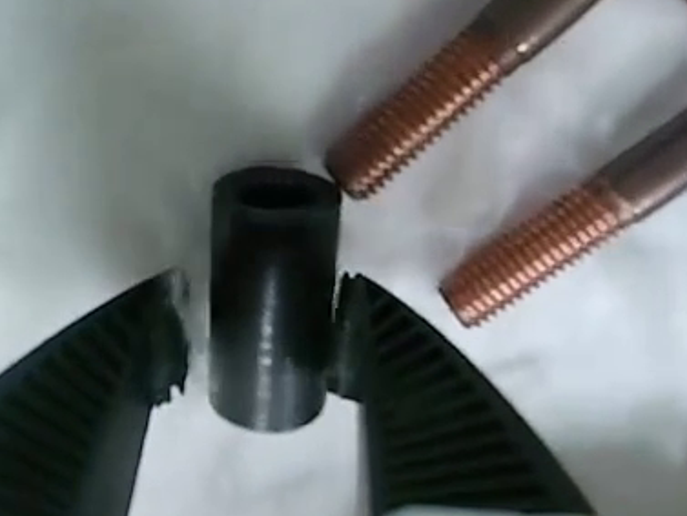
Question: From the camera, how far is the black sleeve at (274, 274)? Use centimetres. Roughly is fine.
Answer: About 11 cm

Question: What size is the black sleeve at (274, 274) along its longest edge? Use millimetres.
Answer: About 38 mm

